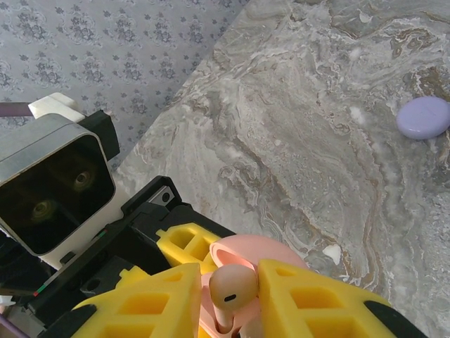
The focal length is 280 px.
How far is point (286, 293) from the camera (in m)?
0.07
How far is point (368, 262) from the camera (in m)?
0.28
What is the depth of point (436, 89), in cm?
31.0
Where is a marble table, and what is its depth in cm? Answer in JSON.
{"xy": [316, 162], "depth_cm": 36.1}
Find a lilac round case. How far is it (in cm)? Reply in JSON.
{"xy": [422, 117], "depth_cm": 28.7}
